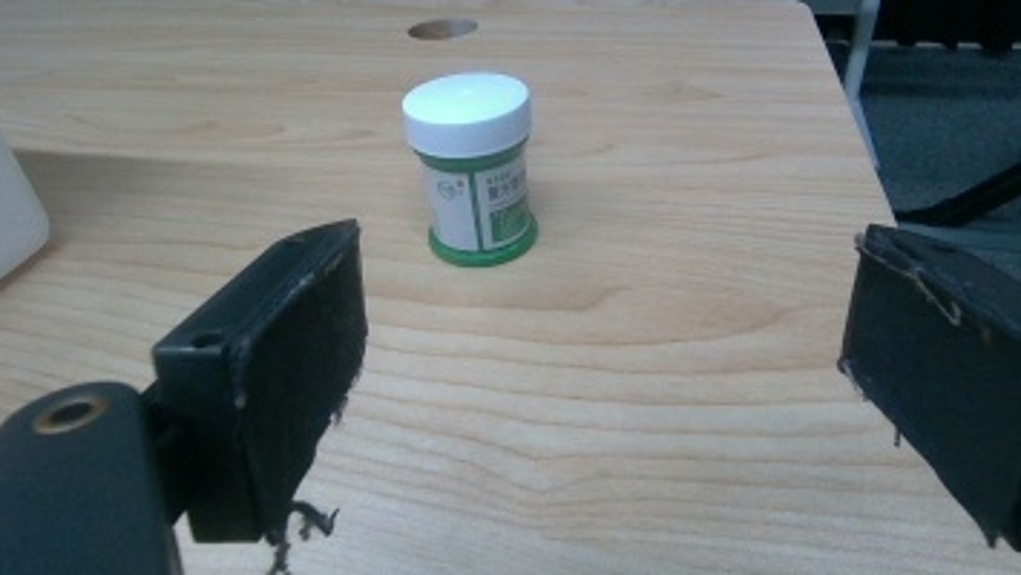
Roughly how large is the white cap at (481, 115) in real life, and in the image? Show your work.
Actual span ≈ 3.9 cm
Endpoints: (404, 115), (530, 115)
Span in pixels = 530 − 404 = 126 px
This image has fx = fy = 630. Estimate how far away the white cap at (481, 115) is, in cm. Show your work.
Distance = focal length × actual span ÷ span in pixels = 630 × 3.9 ÷ 126 = 19.5 cm
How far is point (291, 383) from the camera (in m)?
0.073
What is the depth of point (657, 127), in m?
0.294
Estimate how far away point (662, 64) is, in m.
0.361
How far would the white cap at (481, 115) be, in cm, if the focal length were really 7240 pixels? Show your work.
Distance = focal length × actual span ÷ span in pixels = 7240 × 3.9 ÷ 126 = 224.1 cm
